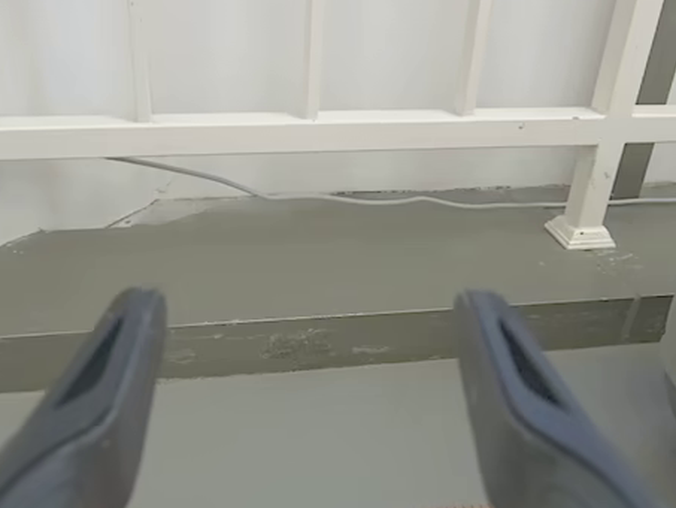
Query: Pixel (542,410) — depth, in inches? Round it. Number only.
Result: 3
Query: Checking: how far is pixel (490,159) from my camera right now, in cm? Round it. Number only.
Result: 118
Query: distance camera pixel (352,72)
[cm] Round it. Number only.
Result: 110
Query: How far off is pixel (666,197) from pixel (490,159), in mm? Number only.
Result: 287
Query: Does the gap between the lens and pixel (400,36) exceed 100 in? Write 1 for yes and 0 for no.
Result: 0
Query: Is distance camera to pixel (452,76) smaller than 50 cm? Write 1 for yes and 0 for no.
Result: 0
